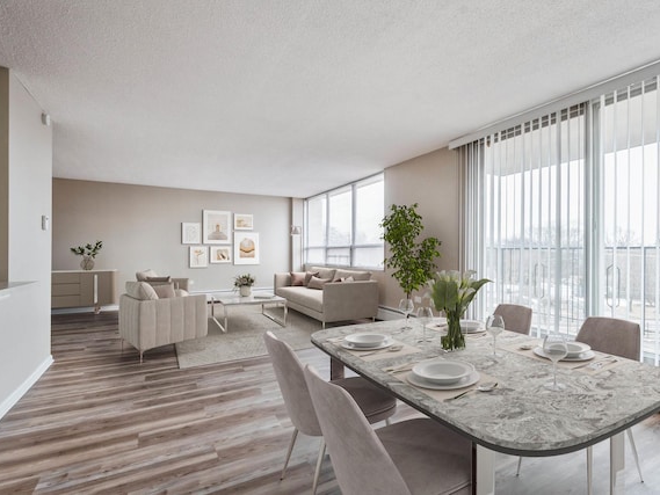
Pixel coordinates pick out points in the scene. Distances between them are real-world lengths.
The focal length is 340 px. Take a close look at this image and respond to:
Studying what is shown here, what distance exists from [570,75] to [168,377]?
13.9ft

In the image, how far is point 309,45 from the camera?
7.47 feet

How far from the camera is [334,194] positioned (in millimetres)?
7497

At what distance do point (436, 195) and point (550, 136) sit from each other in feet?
5.11

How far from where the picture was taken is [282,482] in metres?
1.75

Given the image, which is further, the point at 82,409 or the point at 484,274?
the point at 484,274

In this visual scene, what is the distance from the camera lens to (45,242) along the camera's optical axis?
11.2 feet

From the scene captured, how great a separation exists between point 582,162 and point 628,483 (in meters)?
2.47

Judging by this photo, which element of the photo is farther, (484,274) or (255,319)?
(255,319)

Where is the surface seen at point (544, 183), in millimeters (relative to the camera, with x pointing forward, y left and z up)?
(3361, -2099, 625)

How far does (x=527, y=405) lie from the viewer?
1.11 meters

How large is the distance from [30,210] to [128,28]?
1.93 m

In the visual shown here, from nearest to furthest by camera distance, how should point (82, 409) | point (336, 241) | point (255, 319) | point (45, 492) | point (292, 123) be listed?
1. point (45, 492)
2. point (82, 409)
3. point (292, 123)
4. point (255, 319)
5. point (336, 241)

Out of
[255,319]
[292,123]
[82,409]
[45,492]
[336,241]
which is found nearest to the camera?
[45,492]

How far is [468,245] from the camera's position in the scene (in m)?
4.18

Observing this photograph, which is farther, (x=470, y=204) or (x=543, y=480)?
(x=470, y=204)

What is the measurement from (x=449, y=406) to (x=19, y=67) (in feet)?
11.8

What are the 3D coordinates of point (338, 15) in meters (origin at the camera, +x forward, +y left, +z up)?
(1.99, -0.05, 1.35)

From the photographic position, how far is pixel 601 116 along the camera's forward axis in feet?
9.62

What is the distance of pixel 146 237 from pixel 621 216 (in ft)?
25.1

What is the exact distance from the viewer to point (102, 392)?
2836 millimetres

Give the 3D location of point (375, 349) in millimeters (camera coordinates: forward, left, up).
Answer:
(1716, -226, -511)

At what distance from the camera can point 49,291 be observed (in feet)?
11.6
